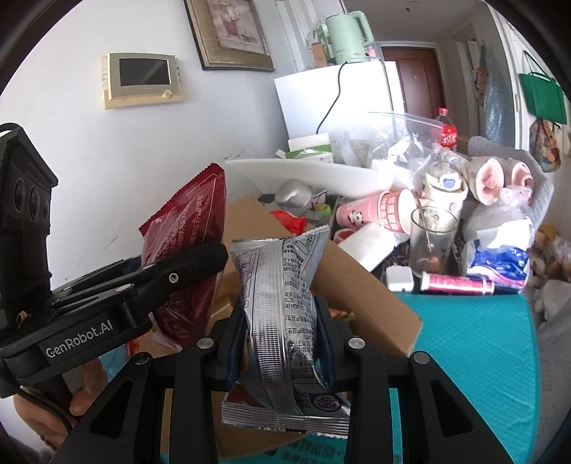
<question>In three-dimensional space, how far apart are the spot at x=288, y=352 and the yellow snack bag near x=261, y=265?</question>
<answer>Not in the image</answer>
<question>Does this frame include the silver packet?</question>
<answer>Yes</answer>
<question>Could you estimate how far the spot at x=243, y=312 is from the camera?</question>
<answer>3.7 inches</answer>
